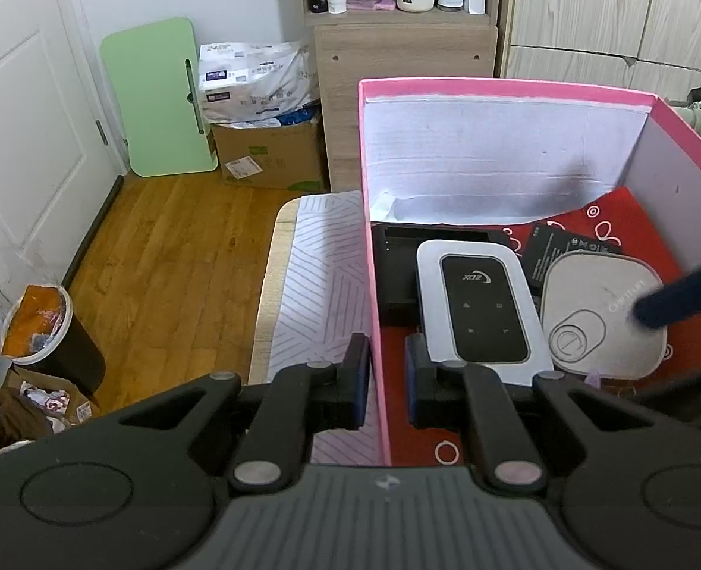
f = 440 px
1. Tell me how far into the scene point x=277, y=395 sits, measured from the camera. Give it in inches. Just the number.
3.4
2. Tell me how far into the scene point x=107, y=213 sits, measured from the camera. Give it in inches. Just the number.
57.4
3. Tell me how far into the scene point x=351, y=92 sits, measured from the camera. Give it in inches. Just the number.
42.1
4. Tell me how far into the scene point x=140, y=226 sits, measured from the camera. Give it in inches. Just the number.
55.1
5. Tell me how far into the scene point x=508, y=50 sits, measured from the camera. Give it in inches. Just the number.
36.2
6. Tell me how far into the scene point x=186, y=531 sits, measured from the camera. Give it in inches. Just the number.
2.0
